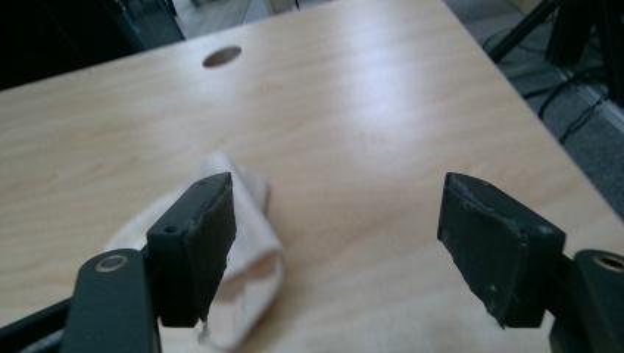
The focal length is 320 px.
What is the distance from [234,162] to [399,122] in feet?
0.402

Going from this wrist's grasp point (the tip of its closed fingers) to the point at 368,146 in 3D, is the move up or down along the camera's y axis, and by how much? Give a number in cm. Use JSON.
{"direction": "up", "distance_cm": 2.6}

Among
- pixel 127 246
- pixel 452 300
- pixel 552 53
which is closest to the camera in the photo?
pixel 452 300

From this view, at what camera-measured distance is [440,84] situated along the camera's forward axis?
24.0 centimetres

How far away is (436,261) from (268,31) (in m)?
0.349

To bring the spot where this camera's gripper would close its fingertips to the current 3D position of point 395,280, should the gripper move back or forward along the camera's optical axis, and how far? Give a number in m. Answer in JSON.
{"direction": "forward", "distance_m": 0.037}

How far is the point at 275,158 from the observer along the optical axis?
23.1 centimetres

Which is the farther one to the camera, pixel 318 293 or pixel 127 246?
pixel 127 246

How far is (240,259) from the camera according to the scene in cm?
15.6

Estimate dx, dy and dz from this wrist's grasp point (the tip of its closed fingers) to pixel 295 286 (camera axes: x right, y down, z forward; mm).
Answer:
(-17, 49, 48)

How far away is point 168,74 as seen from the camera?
38.6 centimetres

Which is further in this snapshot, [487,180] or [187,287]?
[487,180]

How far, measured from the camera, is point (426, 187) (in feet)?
0.591

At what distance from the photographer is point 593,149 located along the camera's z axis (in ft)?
2.941

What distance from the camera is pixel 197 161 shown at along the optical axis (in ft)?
0.825

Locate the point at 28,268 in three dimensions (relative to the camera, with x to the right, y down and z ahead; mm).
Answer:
(-194, 63, 218)

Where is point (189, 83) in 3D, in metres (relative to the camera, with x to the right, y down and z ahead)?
(-0.136, -0.103, 0.353)

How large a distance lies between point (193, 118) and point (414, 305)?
24.8cm

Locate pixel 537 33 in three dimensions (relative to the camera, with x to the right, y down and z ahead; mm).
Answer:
(942, -595, 1319)

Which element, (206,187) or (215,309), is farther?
(215,309)

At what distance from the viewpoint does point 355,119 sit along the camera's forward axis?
0.778 feet

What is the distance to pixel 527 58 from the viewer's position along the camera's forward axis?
48.71 inches

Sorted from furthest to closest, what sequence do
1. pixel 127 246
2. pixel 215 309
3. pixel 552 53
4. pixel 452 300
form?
pixel 552 53, pixel 127 246, pixel 215 309, pixel 452 300

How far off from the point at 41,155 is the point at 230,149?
22.6 centimetres

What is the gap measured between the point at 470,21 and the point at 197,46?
1.542 metres

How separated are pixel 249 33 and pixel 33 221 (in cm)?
30.6

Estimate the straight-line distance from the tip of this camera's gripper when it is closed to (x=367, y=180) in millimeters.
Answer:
86
